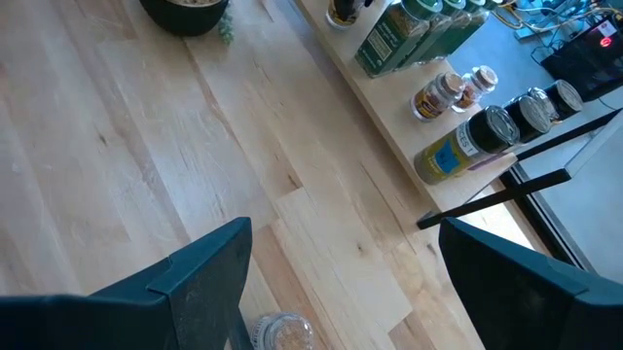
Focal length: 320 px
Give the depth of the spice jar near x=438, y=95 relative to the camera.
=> 0.379 m
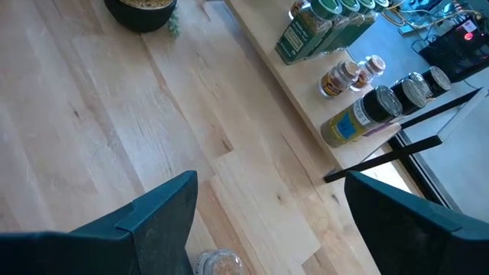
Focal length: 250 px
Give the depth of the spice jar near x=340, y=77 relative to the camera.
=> 0.382 m
